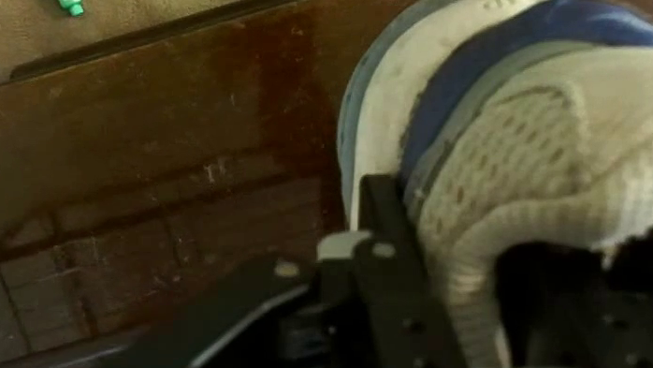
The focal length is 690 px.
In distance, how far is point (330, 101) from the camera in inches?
23.29

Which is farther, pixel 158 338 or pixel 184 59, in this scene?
pixel 184 59

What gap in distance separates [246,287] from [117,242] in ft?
1.69

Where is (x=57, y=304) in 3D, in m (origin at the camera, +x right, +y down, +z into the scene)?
(-0.240, 0.107, 0.609)

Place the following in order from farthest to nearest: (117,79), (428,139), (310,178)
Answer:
1. (310,178)
2. (117,79)
3. (428,139)

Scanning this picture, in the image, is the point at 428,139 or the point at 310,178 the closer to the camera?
the point at 428,139

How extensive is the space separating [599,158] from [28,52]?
1.35 m

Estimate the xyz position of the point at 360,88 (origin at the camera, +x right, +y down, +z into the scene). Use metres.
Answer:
(0.009, -0.025, 0.178)

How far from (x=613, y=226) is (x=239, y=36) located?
49.1 centimetres

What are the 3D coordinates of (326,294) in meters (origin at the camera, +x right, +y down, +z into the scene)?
(0.000, 0.020, 0.124)

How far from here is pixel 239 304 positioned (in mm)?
111

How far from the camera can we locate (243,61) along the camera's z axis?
1.876ft

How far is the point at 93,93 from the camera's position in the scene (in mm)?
561

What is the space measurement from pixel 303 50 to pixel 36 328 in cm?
34.3

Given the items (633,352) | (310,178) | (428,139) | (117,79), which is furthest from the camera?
(310,178)

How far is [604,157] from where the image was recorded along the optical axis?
104 mm

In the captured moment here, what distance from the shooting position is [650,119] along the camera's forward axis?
104mm

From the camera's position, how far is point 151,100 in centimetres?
57.0

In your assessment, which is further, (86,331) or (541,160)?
(86,331)

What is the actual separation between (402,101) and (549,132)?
5.5cm

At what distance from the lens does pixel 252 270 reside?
122 mm

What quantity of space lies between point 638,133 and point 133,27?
50.99 inches

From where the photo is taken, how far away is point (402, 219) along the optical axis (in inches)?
5.67
